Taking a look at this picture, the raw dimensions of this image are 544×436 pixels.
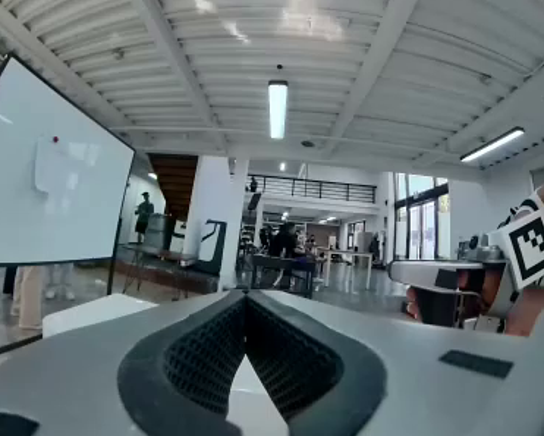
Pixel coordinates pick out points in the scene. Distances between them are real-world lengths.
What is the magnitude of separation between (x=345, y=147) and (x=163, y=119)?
11.095 feet

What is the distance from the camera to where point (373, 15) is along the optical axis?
4.180 feet

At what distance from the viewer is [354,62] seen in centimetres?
184.9

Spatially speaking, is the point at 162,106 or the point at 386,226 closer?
the point at 162,106

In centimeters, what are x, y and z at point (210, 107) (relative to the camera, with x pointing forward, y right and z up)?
(291.3, -89.1, 161.4)

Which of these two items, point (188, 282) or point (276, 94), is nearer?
point (276, 94)

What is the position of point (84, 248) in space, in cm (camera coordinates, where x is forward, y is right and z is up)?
(116.2, -120.4, -24.4)

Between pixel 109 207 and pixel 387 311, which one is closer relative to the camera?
pixel 109 207

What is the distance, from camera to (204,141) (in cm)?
407.8

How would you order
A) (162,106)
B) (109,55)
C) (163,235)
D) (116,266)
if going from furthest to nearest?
(163,235)
(116,266)
(162,106)
(109,55)

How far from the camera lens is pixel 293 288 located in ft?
12.22

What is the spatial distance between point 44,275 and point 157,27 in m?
3.04

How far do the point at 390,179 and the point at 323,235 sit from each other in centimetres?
229.5

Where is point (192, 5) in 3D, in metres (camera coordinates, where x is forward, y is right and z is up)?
(1.242, -0.612, 1.731)

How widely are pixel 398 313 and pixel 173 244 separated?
482.5 cm

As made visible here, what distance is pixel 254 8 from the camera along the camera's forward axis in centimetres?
130.2

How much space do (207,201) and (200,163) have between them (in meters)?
0.85

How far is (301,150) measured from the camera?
409.3cm

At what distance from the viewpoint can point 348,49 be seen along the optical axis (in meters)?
1.69

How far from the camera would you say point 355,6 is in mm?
1220

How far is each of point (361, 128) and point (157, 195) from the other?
5287mm

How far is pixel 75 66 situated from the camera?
5.862ft

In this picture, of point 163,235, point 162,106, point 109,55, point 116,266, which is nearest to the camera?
point 109,55
